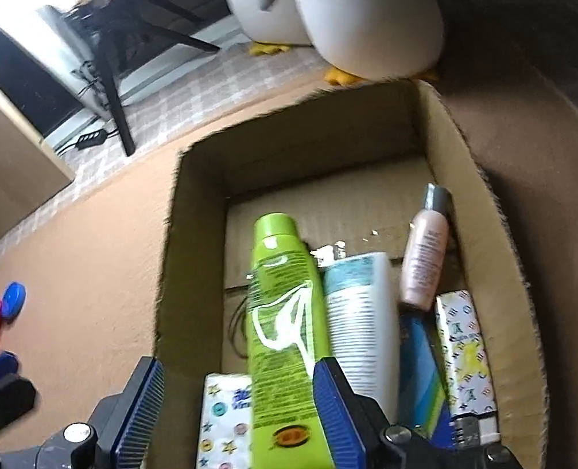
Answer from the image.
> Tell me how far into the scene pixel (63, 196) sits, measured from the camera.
41.7 centimeters.
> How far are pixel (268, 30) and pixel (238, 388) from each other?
36.2 centimeters.
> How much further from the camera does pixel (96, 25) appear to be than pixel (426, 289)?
13.6 centimeters.
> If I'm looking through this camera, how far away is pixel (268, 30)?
35.4 centimeters.
